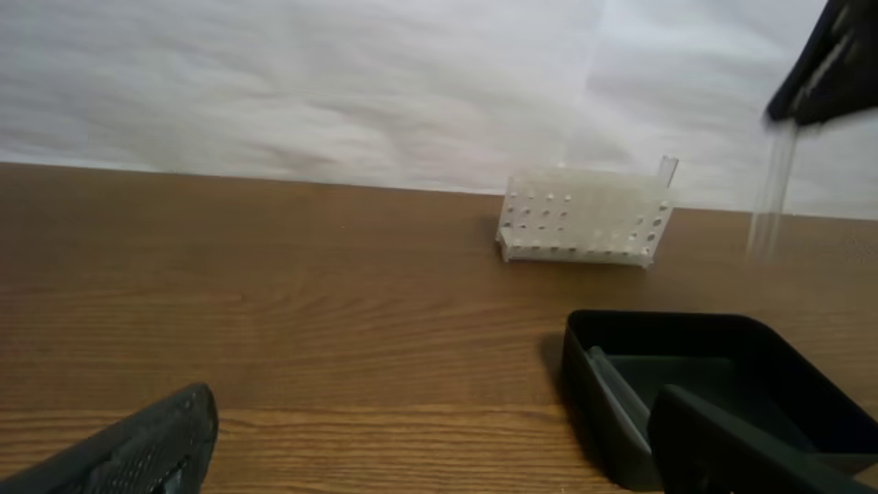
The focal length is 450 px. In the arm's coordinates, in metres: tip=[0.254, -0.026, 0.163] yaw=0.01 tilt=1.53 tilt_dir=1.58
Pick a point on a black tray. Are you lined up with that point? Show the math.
Black tray: at (718, 354)
Where the gripper would land if it went straight down: below the image
Gap right in the image ~ 0.266 m
Gap up in the image ~ 0.231 m
Image right, in the arm's axes = (cos(yaw), sin(yaw)) = (cos(0.01), sin(0.01)) = (1.000, 0.010)
Image up, in the arm's axes = (-sin(yaw), cos(yaw)) = (-0.010, 1.000)
Move = gap right * image right + gap up * image up = 0.266 * (1.000, 0.010) + 0.231 * (-0.010, 1.000) = (0.264, 0.234) m
Target = tip + move = (0.254, -0.026) + (0.264, 0.234) = (0.518, 0.208) m
Distance to move = sqrt(0.264**2 + 0.234**2) = 0.353 m
Lined up (within 0.02 m)? 0.353 >= 0.02, so no
